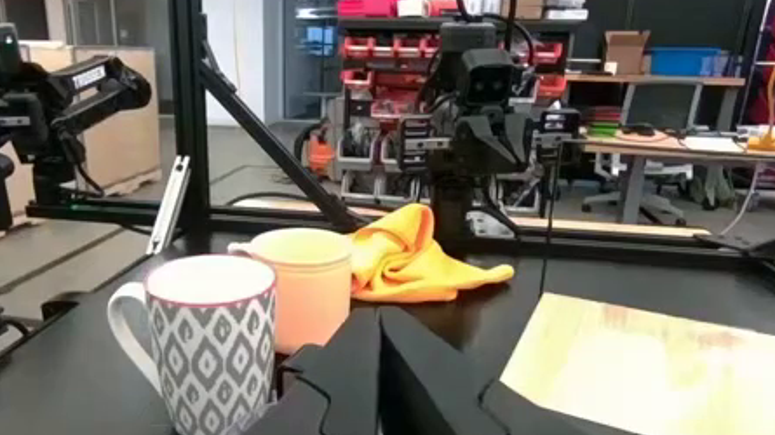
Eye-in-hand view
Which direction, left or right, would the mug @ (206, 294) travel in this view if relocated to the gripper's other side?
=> right
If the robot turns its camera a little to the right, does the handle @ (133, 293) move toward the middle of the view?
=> no
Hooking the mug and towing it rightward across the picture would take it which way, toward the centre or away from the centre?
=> toward the centre
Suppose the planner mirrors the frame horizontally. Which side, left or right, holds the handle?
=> right
